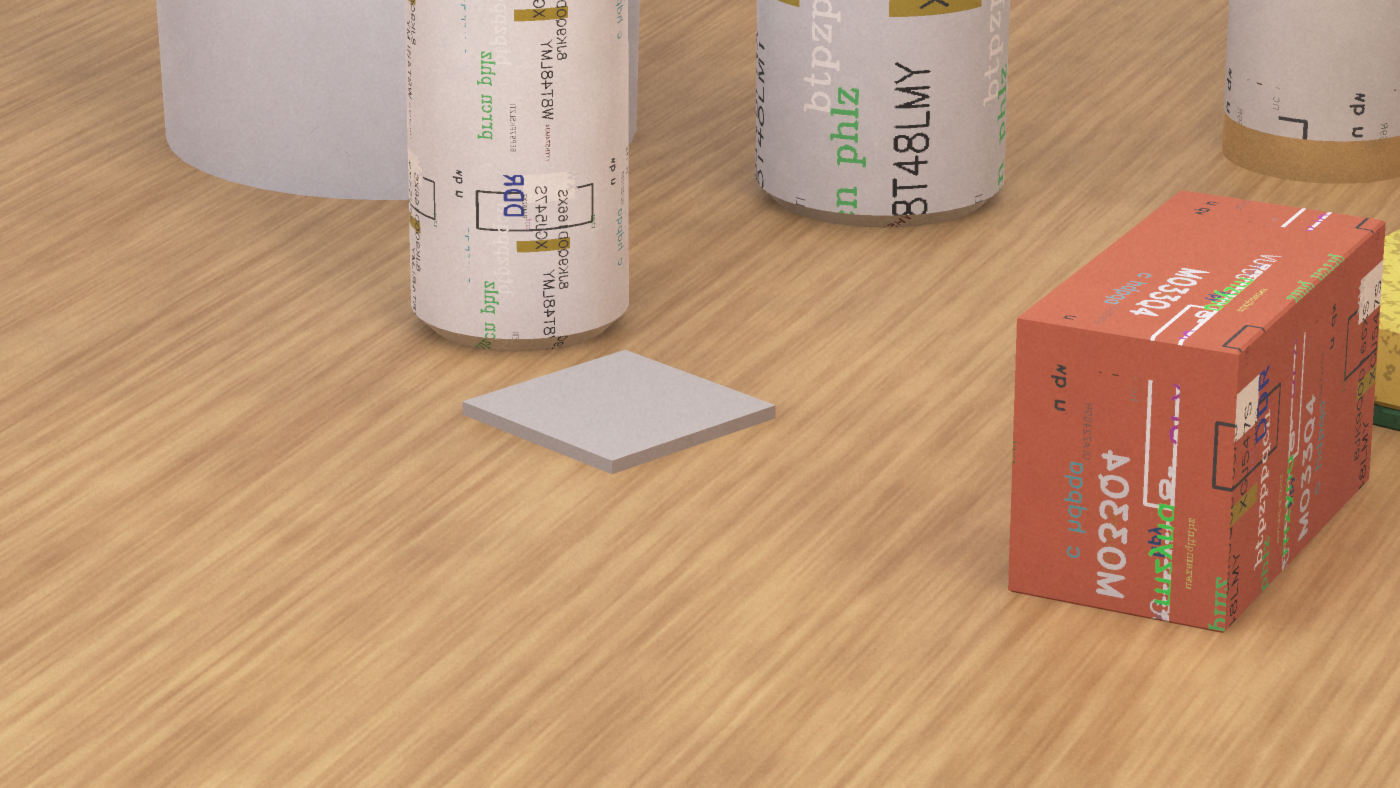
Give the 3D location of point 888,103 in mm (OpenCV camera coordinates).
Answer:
(61, -94, 1342)

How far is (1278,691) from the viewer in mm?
1024

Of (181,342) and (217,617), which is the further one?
(181,342)

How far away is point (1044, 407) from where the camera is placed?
1059mm

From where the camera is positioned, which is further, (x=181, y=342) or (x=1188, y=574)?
(x=181, y=342)

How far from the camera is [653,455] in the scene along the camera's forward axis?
116.7 centimetres

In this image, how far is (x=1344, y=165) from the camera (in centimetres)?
140.6

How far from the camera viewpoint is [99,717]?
100.8 cm

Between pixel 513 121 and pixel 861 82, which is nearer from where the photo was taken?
pixel 513 121

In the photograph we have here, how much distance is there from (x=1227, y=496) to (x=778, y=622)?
0.118 m

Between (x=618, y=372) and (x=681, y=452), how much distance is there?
0.057 meters

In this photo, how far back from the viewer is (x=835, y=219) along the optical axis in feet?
4.473

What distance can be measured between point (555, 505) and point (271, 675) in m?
0.130

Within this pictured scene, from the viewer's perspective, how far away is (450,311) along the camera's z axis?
1247 millimetres

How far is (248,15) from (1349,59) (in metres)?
0.367

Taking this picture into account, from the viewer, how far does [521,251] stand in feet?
4.047

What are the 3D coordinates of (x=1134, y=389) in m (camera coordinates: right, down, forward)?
(0.109, -0.001, 1.046)
